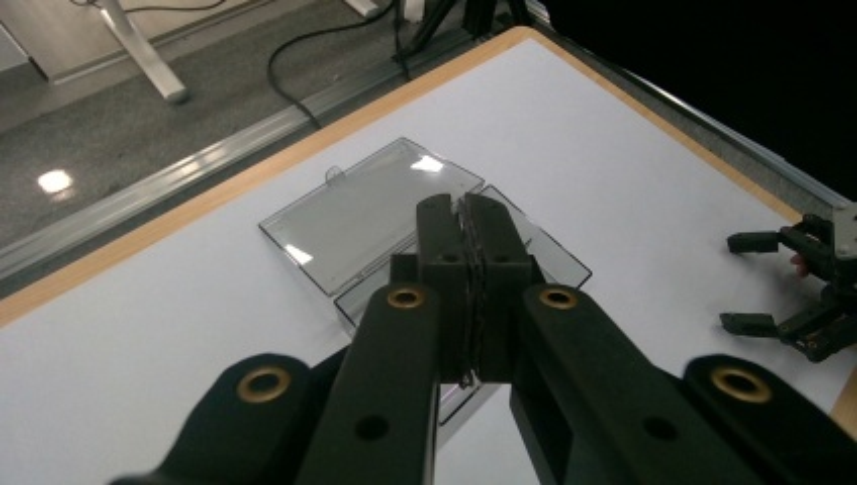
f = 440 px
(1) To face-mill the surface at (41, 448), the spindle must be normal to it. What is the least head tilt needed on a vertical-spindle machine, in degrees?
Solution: 0
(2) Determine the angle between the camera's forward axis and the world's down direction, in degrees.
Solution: 31
